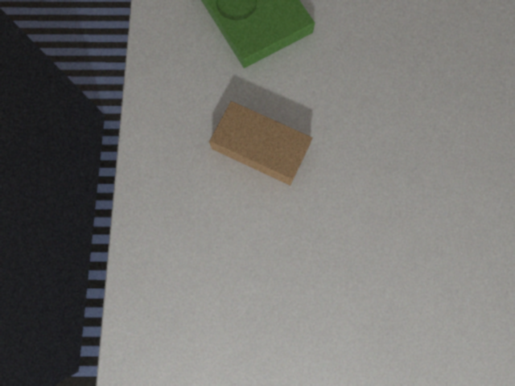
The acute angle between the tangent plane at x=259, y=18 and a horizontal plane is 0 deg.
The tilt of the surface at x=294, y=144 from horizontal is 0 deg.
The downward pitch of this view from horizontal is 78 deg.
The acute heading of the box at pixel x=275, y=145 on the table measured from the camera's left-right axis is 26 deg.
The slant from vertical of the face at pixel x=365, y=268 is 90 deg.
